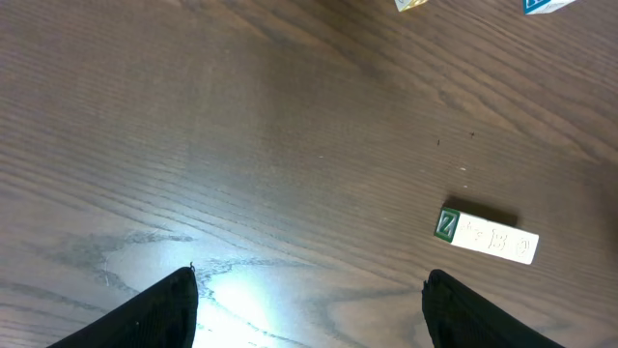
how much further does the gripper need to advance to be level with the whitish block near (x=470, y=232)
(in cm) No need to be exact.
16

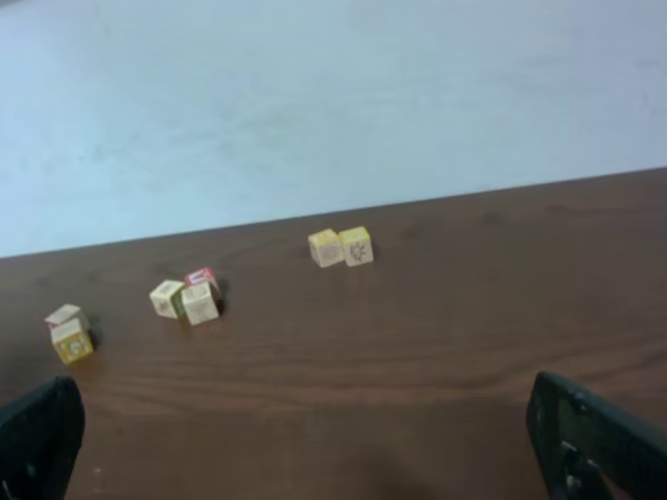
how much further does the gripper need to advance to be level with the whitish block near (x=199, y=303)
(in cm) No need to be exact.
32

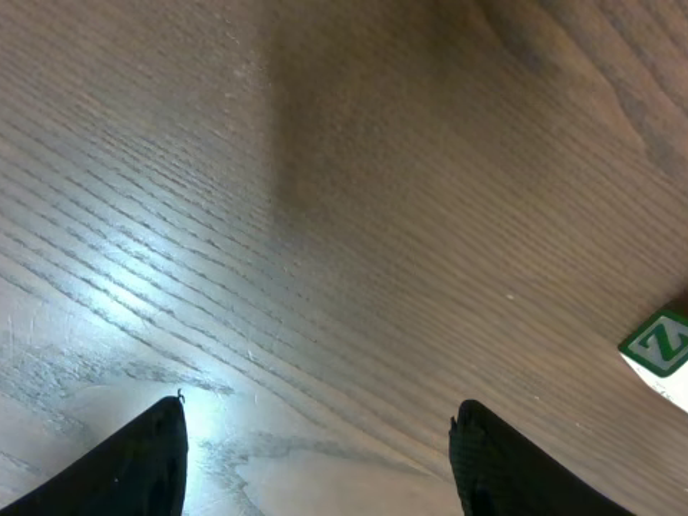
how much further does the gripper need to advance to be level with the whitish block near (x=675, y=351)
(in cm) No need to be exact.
10

